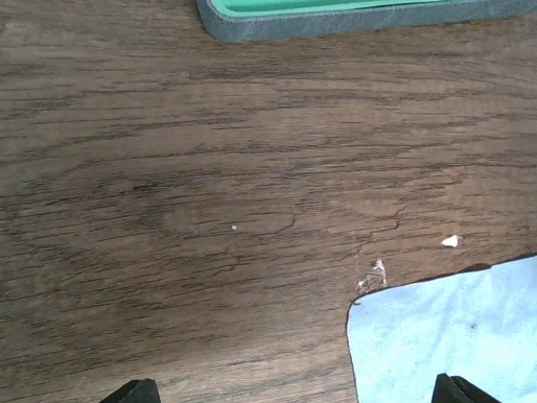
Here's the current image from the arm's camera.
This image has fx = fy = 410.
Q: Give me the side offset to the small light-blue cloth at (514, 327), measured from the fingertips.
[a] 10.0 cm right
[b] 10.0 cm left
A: [a]
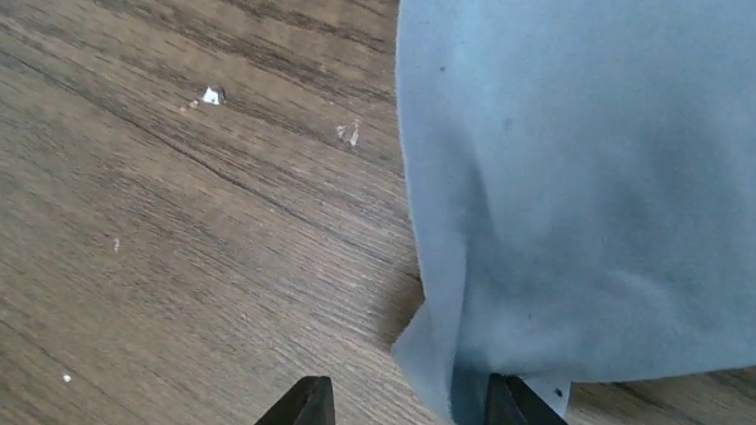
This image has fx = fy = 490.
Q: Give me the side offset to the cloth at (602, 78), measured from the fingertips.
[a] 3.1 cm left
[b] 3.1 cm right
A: [b]
